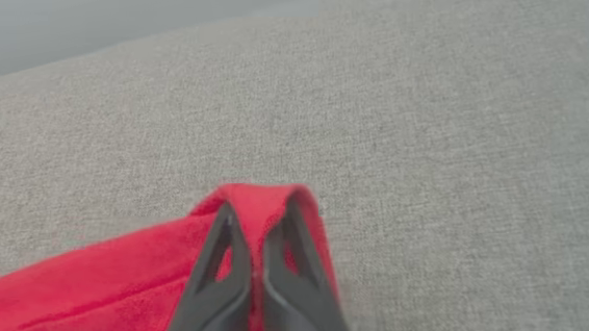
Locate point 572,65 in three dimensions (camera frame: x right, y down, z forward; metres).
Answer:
(0.105, -0.038, 0.202)

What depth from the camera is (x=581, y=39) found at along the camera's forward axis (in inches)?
8.23

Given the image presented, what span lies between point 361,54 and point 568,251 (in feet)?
0.40

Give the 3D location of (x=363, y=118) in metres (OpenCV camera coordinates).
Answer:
(0.028, -0.019, 0.214)

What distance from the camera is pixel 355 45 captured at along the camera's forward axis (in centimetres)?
24.7

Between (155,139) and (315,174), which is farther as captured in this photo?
(155,139)

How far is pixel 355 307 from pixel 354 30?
0.471ft

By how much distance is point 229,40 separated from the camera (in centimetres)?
28.5

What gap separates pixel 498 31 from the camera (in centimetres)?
22.4

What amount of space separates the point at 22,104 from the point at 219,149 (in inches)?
6.57

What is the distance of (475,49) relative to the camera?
0.22 metres

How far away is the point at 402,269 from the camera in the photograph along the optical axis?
6.68 inches

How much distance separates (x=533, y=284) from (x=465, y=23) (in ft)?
0.41

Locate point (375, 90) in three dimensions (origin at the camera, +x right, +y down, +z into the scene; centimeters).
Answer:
(3.4, -3.2, 22.2)

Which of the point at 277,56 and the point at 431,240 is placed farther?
the point at 277,56

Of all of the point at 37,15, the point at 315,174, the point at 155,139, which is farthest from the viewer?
the point at 37,15

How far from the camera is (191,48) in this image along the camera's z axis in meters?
0.29

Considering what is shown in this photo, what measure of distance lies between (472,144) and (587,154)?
36mm

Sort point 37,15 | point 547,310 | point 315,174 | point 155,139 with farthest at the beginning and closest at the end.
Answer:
point 37,15 → point 155,139 → point 315,174 → point 547,310

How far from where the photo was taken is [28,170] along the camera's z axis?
25.9cm

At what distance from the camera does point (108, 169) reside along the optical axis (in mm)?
239

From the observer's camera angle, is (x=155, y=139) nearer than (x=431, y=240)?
No

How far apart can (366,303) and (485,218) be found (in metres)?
0.05
